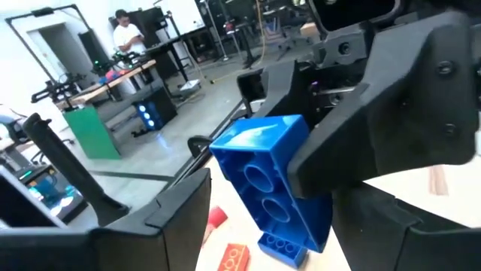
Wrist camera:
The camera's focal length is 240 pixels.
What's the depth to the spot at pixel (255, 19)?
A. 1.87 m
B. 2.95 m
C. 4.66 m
C
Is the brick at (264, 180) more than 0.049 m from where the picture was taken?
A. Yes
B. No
A
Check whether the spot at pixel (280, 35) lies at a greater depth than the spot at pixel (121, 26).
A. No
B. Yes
B
